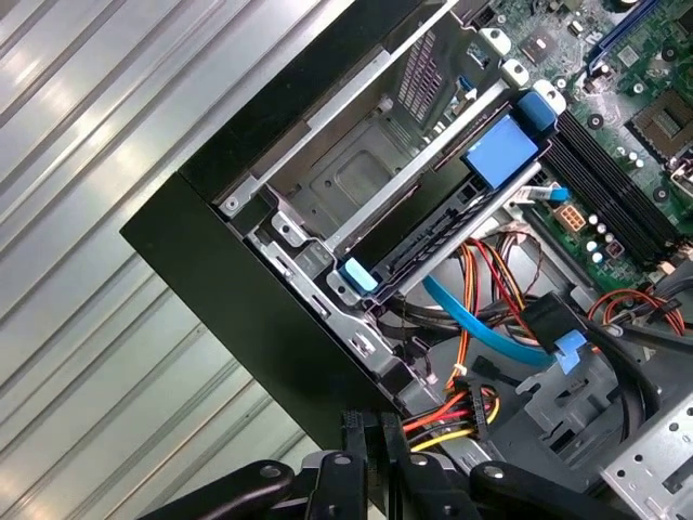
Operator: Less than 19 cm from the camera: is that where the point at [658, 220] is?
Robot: No.
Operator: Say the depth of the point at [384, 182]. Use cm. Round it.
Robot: 34 cm.
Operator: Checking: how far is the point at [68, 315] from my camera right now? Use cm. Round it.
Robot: 36 cm.
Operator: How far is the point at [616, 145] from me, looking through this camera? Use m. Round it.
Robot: 0.32 m.
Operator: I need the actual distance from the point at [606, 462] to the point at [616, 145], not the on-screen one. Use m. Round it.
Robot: 0.24 m.
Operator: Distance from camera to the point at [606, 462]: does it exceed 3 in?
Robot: Yes.
